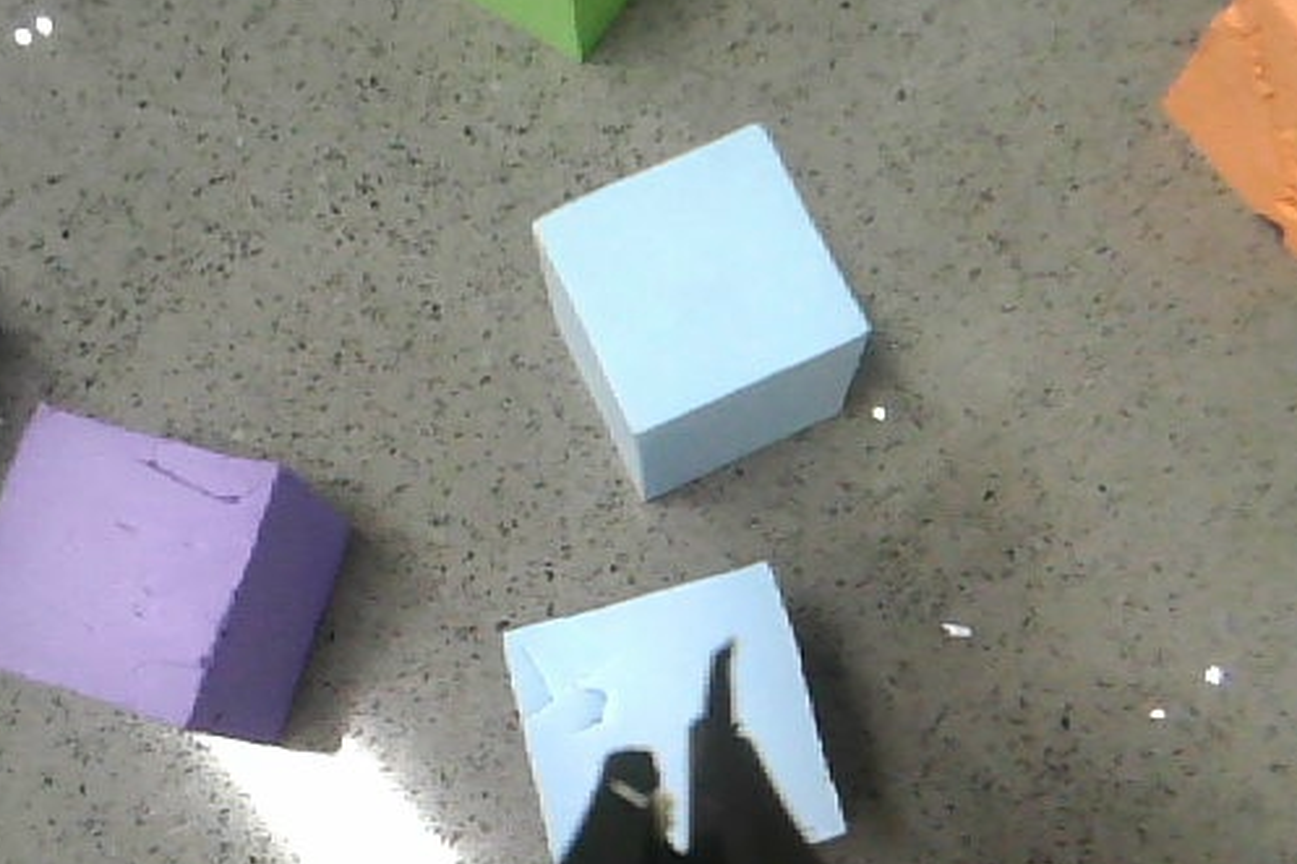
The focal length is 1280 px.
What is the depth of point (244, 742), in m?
0.33
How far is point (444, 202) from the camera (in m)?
0.36
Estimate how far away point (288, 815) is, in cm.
32.2
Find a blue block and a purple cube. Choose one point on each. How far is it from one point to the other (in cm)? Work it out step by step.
Blue block: at (711, 324), depth ≈ 28.9 cm
Purple cube: at (150, 575), depth ≈ 27.7 cm
Difference across the image ≈ 13.3 cm
Depth difference = 28.9 - 27.7 = 1.2 cm
Straight-line distance = √(difference across the image² + depth difference²) = √(13.3² + 1.2²) = 13.4 cm
